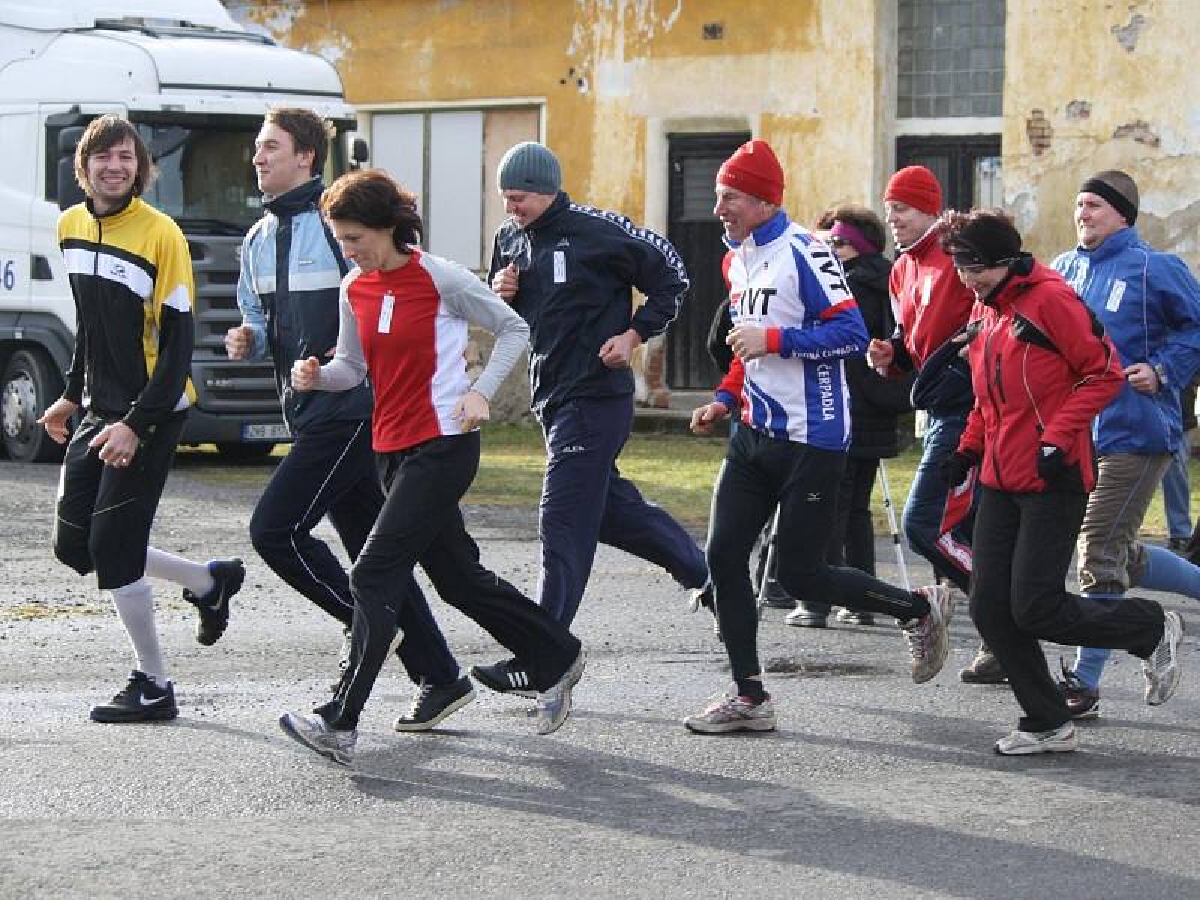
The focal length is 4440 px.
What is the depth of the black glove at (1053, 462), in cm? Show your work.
Opposite edges: (1052, 445), (1052, 485)
True size ≈ 11.8 cm
Apparent size = 485 - 445 = 40 px
Depth = focal length × true size / apparent size = 4440 × 11.8 / 40 = 1309.8 cm
